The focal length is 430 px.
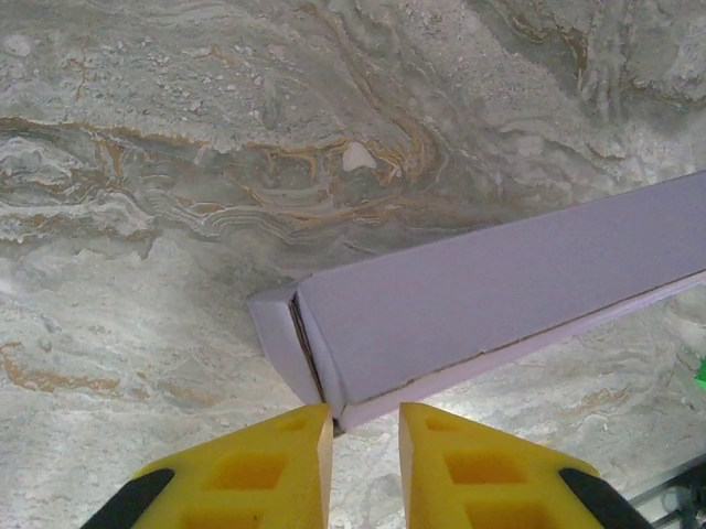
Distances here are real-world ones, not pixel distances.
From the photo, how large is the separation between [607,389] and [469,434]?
333 mm

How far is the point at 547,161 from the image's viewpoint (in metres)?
0.317

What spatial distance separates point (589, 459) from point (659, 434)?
0.079m

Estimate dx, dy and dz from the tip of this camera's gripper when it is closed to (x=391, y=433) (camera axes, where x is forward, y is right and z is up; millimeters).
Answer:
(188, 20, -75)

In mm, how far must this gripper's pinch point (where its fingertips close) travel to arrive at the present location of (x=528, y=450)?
36

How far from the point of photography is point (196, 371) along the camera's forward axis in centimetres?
24.0

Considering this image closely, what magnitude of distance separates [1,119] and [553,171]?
0.335 metres

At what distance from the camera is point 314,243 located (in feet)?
0.853

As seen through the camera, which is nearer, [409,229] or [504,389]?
[409,229]

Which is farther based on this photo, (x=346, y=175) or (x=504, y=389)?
(x=504, y=389)

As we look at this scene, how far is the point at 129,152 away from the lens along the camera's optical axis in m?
0.225

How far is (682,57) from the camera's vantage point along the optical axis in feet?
1.184

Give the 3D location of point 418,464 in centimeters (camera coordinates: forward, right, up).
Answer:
(6.6, 0.9, -3.0)

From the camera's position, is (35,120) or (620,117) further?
(620,117)

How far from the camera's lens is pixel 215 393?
0.799 feet

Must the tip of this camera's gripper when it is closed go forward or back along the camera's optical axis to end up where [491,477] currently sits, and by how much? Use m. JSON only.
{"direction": "back", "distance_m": 0.023}

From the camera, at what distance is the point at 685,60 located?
36.2 cm

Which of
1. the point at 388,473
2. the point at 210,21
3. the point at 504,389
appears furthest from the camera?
the point at 504,389

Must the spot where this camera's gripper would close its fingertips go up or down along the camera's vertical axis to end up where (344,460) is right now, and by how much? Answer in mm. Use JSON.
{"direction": "down", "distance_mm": 88}

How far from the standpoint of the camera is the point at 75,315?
21.9cm

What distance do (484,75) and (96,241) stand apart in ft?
0.862

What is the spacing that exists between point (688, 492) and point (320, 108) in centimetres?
44.7

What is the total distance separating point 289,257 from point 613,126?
0.276 metres

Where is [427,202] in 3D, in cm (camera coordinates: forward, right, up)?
(28.5, 4.5, 4.1)

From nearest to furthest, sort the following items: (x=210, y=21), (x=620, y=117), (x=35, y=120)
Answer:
(x=35, y=120)
(x=210, y=21)
(x=620, y=117)

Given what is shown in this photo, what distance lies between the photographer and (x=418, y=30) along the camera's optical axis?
0.913ft

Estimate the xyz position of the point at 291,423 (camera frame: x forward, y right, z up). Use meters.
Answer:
(0.080, -0.012, -0.029)
